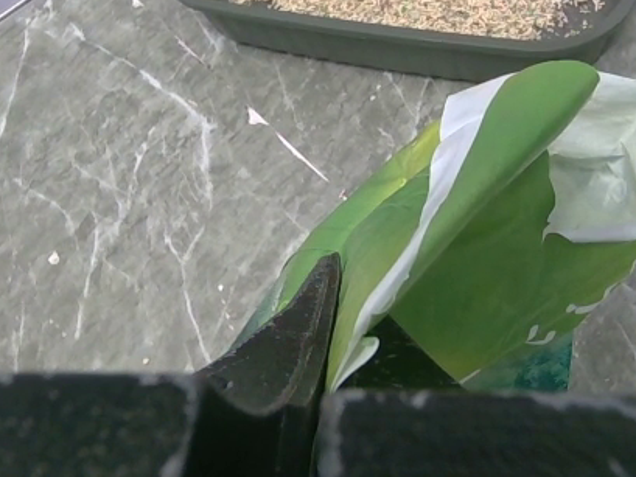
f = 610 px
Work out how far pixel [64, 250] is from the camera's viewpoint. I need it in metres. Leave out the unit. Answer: 0.458
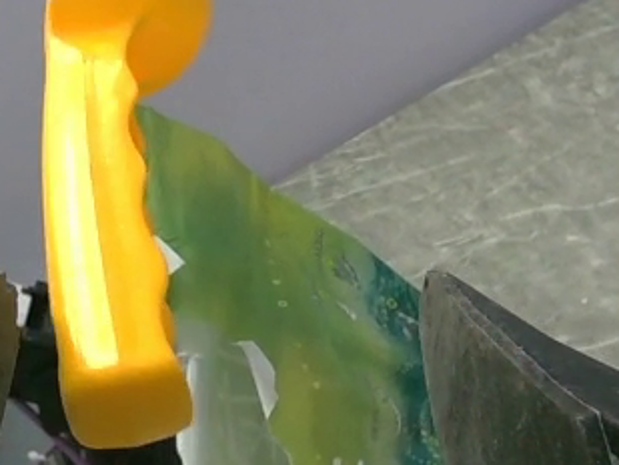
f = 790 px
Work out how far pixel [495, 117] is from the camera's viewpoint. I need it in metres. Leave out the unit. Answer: 0.730
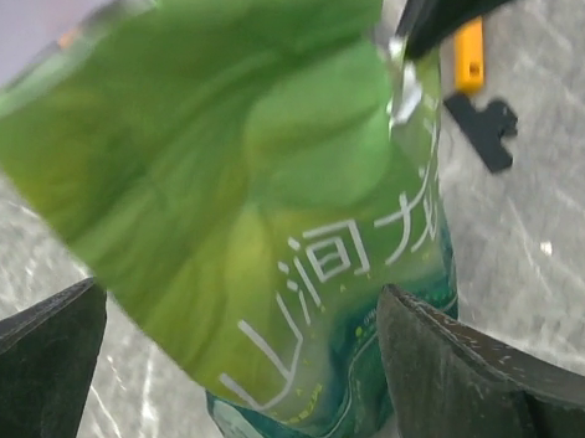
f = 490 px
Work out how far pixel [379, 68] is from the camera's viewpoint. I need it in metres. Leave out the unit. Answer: 0.166
